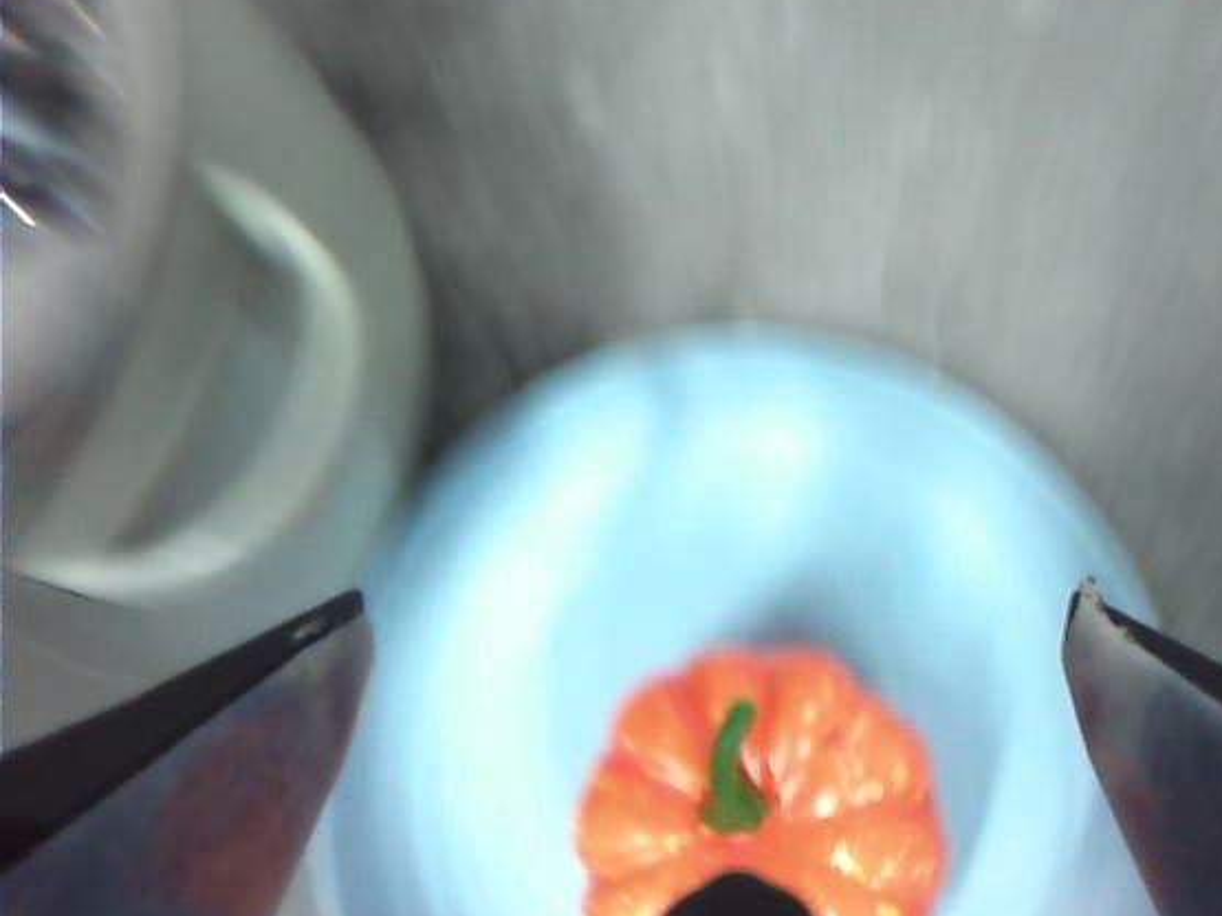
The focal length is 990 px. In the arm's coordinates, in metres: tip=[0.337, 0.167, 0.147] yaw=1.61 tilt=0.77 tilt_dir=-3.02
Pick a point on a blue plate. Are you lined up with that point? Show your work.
Blue plate: at (663, 496)
Going straight down, the gripper lands at: (747, 696)
Error right in the image ≈ -0.026 m
Error up in the image ≈ 0.060 m
Image right, in the arm's axes = (cos(yaw), sin(yaw)) = (cos(1.61), sin(1.61)) = (-0.039, 0.999)
Image up, in the arm's axes = (-sin(yaw), cos(yaw)) = (-0.999, -0.039)
Move = error right × image right + error up × image up = -0.026 × (-0.039, 0.999) + 0.060 × (-0.999, -0.039) = (-0.059, -0.028) m
Target = tip + move = (0.337, 0.167) + (-0.059, -0.028) = (0.278, 0.139) m
Distance to move = √((-0.059)² + (-0.028)²) = 0.065 m
Lined up (within 0.02 m)? 0.065 ≥ 0.02, so no
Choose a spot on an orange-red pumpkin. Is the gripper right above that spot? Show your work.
Orange-red pumpkin: at (758, 804)
Going straight down, the gripper lands at: (747, 696)
Error right in the image ≈ 0.002 m
Error up in the image ≈ -0.021 m
Image right, in the arm's axes = (cos(yaw), sin(yaw)) = (cos(1.61), sin(1.61)) = (-0.039, 0.999)
Image up, in the arm's axes = (-sin(yaw), cos(yaw)) = (-0.999, -0.039)
Move = error right × image right + error up × image up = 0.002 × (-0.039, 0.999) + (-0.021) × (-0.999, -0.039) = (0.021, 0.003) m
Target = tip + move = (0.337, 0.167) + (0.021, 0.003) = (0.358, 0.170) m
Distance to move = √(0.021² + 0.003²) = 0.021 m
Lined up (within 0.02 m)? 0.021 ≥ 0.02, so no
